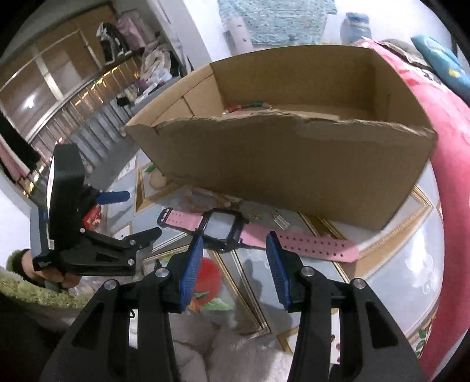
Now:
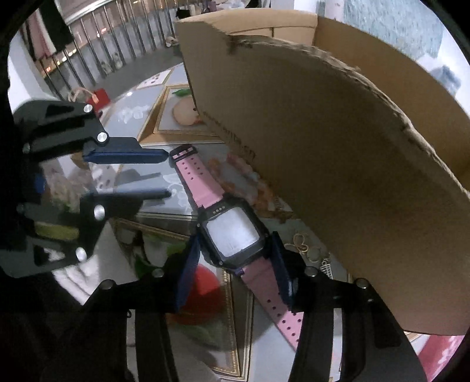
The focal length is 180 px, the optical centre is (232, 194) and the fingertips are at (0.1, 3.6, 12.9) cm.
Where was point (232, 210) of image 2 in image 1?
[211, 216]
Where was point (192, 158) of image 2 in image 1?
[172, 213]
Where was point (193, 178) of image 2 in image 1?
[180, 222]
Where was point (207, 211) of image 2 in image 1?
[199, 228]
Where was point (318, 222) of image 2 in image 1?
[262, 196]
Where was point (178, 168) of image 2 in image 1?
[168, 224]
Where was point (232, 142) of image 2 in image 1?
[191, 181]
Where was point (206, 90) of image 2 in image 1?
[162, 160]
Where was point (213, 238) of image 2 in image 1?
[211, 234]
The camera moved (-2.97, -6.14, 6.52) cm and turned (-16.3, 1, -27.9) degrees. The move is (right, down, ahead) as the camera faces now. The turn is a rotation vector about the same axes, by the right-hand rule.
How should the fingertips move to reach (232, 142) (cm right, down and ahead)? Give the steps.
Match in image 1: (191, 181)
Lens distortion: small
With the camera's turn undone = (191, 181) rotated by (16.3, -1, 27.9) degrees = (209, 108)
Disparity in y = 108 - 142 = -34 px
Pixels from centre = 108 - 194 = -86 px
Depth = (focal length * move down - pixels from centre * move ahead) / disparity = (180 * (-6.14) - (-86) * 6.52) / (-34) = (-1105.2 - (-560.72)) / (-34) = -544.48 / (-34) = 16.0 cm
Right of the camera = (x - centre x) * depth / focal length = (232 - 232) * 16.0 / 180 = 0.0 cm
Down from the camera = (y - centre y) * depth / focal length = (142 - 194) * 16.0 / 180 = -4.6 cm
Offset = (right, down, depth) - fingertips = (0.0, -4.6, 16.0) - (0.1, 3.6, 12.9) = (-0.1, -8.2, 3.1) cm
If I closed now, would that point be between the fingertips? no
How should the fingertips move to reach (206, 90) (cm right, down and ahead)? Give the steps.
Match in image 1: (162, 160)
Lens distortion: too large to triangulate
Depth by eye: about 12.9 cm
Right of the camera: about -2.1 cm
Down from the camera: about -8.5 cm
Offset = (right, down, depth) - fingertips = (-2.1, -8.5, 12.9) - (0.1, 3.6, 12.9) = (-2.2, -12.1, 0.0) cm
If I closed now, would that point be between the fingertips? no
